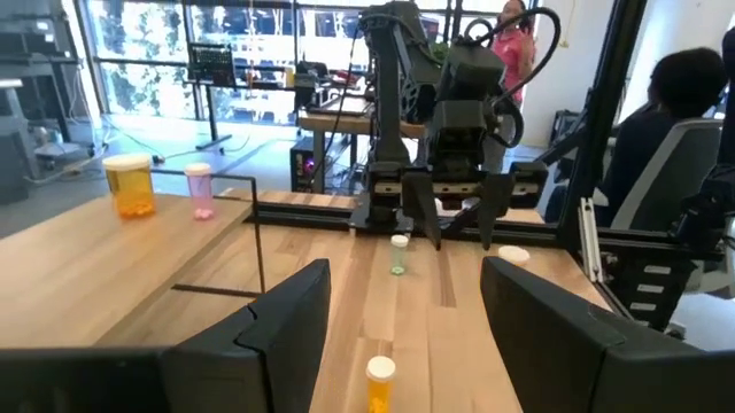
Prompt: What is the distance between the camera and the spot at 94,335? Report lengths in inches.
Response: 9.9 in.

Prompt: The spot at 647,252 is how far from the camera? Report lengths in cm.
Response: 71.7 cm.

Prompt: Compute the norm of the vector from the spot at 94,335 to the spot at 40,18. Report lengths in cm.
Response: 478.6 cm.

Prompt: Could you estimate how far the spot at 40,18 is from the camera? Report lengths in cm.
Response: 350.3 cm.

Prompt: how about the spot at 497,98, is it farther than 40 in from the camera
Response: No.

